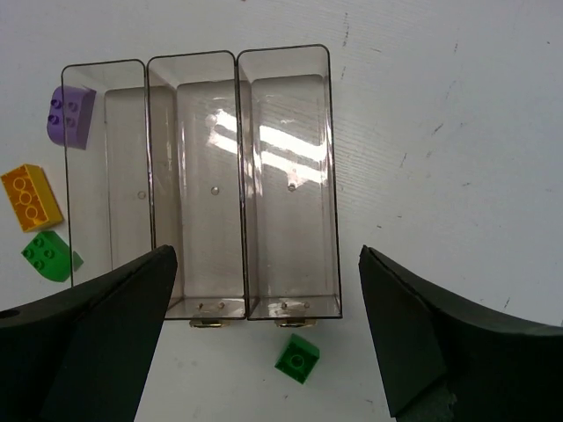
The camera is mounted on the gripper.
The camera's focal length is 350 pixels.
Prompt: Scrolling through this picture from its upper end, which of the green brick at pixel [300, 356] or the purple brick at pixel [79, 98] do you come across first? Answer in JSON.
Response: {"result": "the purple brick"}

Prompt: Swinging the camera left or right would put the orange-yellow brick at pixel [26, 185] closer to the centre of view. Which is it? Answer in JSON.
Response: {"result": "left"}

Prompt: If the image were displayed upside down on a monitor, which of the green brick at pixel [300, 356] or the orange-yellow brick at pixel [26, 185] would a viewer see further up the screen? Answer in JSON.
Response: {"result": "the green brick"}

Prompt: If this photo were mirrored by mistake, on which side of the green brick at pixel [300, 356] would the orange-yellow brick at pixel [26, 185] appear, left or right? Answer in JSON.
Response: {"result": "right"}

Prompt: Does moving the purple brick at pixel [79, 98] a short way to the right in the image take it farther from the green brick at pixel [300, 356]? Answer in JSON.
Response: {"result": "no"}

